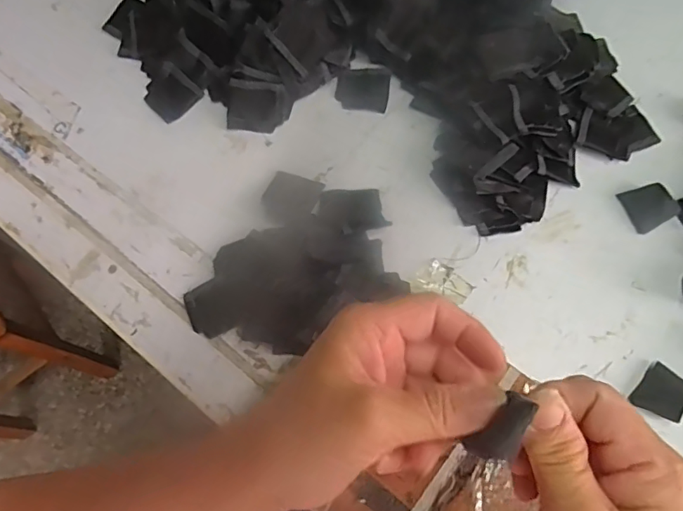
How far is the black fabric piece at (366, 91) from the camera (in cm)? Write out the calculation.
Endpoints: (334, 92), (389, 92)
True size ≈ 5.5 cm
Size in the image = 389 − 334 = 55 px
Focal length ≈ 520 px
Distance from the camera = focal length × true size ÷ size in the image = 520 × 5.5 ÷ 55 = 52.0 cm
